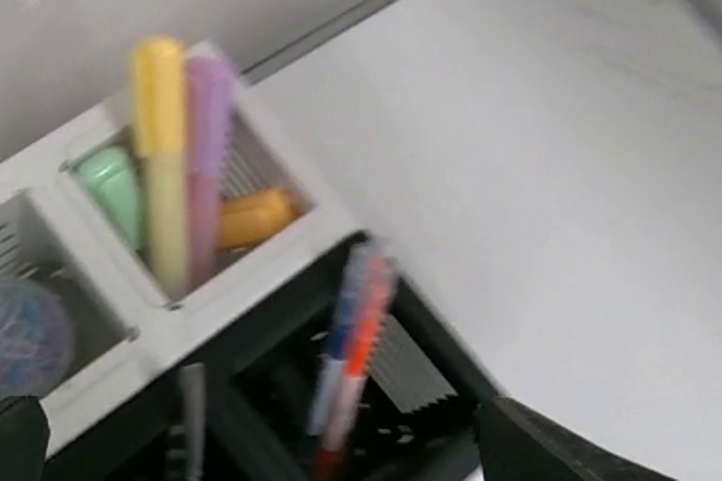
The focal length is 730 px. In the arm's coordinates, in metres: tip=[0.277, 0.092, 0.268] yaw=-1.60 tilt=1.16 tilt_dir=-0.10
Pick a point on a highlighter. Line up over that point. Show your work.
Highlighter: pixel (158, 58)
Where the gripper would land: (220, 467)
Offset right in the picture ≈ -0.029 m
Offset up in the picture ≈ 0.145 m
Picture right, in the arm's axes = (cos(yaw), sin(yaw)) = (cos(-1.60), sin(-1.60)) = (-0.029, -1.000)
Picture up, in the arm's axes = (-sin(yaw), cos(yaw)) = (1.000, -0.029)
Move = offset right × picture right + offset up × picture up = -0.029 × (-0.029, -1.000) + 0.145 × (1.000, -0.029) = (0.146, 0.025) m
Goal = tip + move = (0.277, 0.092) + (0.146, 0.025) = (0.423, 0.117) m
Distance to move = √(0.146² + 0.025²) = 0.148 m
Lined up before the move (within 0.02 m)? 0.148 ≥ 0.02, so no
